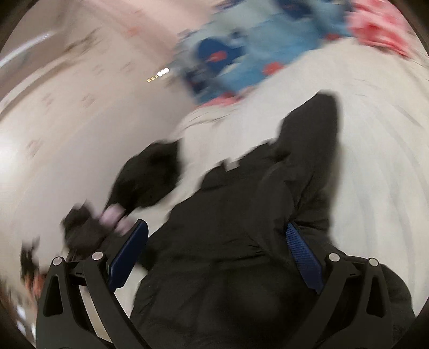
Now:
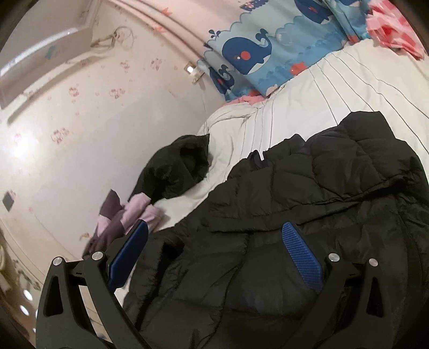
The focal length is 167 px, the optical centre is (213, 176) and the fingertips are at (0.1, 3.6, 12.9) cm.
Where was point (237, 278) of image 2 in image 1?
[206, 299]
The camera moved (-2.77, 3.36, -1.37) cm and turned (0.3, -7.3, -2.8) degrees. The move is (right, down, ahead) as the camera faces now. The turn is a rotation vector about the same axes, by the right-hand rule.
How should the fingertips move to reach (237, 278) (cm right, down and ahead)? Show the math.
Same point in image 1: (206, 299)
Lens distortion: too large to triangulate
Estimated depth ≈ 19.8 cm
Right of the camera ≈ 3.2 cm
Down from the camera ≈ 14.1 cm
From the fingertips = (right, down, depth) - fingertips = (3.2, 14.1, 19.8) - (0.1, 3.6, 12.9) = (3.1, 10.5, 6.9) cm
Would closing now pinch that exact spot? no
